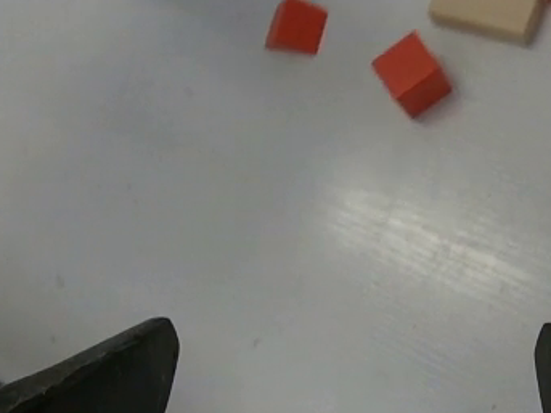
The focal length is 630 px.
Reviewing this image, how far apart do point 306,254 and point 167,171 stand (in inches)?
4.78

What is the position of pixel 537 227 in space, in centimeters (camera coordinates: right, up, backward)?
(13.6, -1.0, -31.3)

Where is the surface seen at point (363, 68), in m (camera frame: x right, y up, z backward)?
(0.054, 0.083, -0.386)

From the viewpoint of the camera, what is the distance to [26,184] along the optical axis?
50.2 centimetres

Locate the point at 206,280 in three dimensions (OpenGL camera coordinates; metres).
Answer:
(-0.042, -0.047, -0.406)

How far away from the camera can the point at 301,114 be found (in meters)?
0.399

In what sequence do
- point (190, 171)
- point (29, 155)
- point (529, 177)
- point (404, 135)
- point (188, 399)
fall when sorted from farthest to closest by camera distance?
1. point (29, 155)
2. point (190, 171)
3. point (188, 399)
4. point (404, 135)
5. point (529, 177)

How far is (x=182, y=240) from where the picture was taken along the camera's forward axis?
1.384ft

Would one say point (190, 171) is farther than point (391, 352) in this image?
Yes

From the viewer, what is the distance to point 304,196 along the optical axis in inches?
15.16

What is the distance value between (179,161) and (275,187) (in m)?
0.078

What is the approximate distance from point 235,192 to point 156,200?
2.40 inches

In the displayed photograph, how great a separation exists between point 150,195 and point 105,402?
0.333m

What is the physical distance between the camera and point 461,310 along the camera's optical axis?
323 millimetres

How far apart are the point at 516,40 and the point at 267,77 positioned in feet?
0.519

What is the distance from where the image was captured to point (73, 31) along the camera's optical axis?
0.514 meters

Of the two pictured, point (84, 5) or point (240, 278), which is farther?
point (84, 5)

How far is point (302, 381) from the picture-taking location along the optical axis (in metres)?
0.359

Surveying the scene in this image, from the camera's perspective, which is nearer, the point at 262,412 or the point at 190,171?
the point at 262,412

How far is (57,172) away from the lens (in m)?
0.490

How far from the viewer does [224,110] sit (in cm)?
42.9

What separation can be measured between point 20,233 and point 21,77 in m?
0.125

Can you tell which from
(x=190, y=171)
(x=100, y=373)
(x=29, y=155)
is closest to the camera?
(x=100, y=373)
